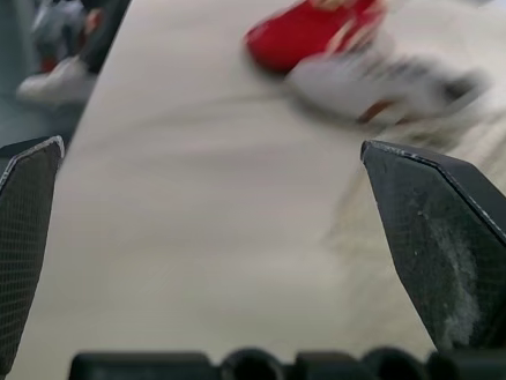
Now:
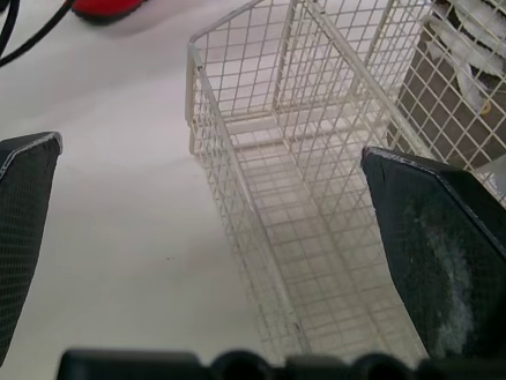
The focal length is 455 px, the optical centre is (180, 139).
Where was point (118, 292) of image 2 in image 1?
hidden
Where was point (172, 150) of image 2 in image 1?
[305, 227]
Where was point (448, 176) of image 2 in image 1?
on the gripper
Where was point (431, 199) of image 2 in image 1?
on the gripper
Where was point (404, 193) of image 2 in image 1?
on the gripper
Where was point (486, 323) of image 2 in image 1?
on the gripper
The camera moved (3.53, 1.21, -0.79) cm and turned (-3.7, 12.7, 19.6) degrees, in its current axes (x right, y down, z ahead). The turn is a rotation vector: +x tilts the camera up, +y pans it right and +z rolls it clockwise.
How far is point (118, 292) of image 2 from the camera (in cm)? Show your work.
Match in image 1: hidden, so can't triangulate
Depth by eye ~ 26.7 cm
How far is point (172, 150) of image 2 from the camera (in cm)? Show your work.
Match in image 1: (305, 227)
Lens distortion: small
Without the rotation = (305, 227) rotated by (3.7, -12.7, -19.6) degrees = (219, 166)
Parallax in x = 219 - 172 = 47 px
Pixels from centre = 219 - 180 = 39 px
Depth = (focal length * move right - pixels from centre * move ahead) / parallax = (455 * 3.53 - 39 * (-0.79)) / 47 = (1606.15 - (-30.81)) / 47 = 1636.96 / 47 = 34.8 cm
